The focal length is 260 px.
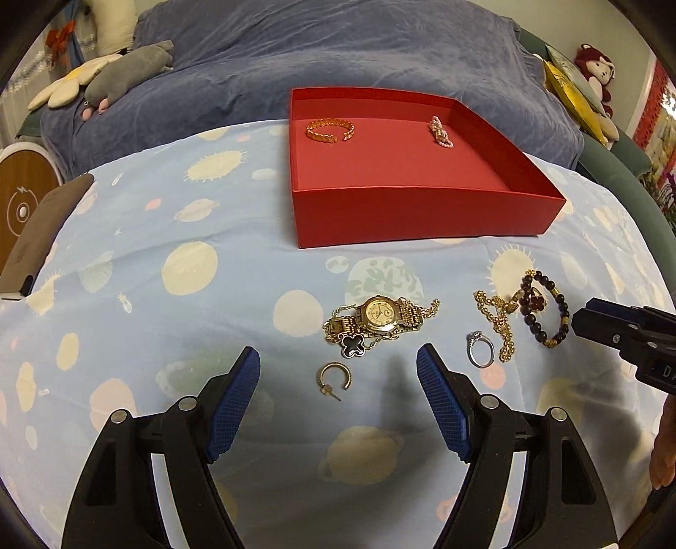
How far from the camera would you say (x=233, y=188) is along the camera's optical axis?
0.700 ft

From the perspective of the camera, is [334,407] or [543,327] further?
[543,327]

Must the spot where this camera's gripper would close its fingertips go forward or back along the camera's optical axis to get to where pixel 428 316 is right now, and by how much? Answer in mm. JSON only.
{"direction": "forward", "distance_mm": 27}

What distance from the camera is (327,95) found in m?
0.278

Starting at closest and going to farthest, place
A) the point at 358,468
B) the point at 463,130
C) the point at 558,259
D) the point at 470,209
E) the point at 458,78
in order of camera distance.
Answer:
the point at 358,468 → the point at 470,209 → the point at 558,259 → the point at 463,130 → the point at 458,78

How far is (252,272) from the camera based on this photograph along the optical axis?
166 mm

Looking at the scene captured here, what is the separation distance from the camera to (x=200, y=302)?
0.495ft

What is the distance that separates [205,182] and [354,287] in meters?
0.183

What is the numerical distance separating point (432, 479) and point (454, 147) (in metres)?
0.350

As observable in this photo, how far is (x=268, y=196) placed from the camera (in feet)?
0.683

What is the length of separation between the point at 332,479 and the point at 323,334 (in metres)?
0.081

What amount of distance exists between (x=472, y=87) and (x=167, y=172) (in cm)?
91.0

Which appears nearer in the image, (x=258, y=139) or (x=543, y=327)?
(x=543, y=327)

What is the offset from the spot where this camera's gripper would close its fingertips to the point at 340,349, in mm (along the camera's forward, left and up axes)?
(12, -1, -2)

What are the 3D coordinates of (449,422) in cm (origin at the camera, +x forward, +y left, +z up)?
(7.5, -3.8, -4.8)

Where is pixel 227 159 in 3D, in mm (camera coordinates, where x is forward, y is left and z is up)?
(243, 121, 135)

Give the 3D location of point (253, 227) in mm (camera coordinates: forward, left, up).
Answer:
(187, 65, 43)

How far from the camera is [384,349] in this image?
14.4 cm

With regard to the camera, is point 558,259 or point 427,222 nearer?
point 427,222

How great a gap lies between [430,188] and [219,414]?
15.8 centimetres

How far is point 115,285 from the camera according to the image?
151 mm

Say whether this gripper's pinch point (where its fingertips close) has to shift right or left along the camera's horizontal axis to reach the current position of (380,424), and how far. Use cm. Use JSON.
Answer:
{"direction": "right", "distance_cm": 2.2}

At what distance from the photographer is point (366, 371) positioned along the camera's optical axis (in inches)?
5.38

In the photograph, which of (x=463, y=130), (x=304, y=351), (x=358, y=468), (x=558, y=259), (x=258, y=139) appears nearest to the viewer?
(x=358, y=468)

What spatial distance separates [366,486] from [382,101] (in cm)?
40.3

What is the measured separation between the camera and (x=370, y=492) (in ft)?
0.326

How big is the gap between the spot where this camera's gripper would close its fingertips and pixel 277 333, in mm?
39
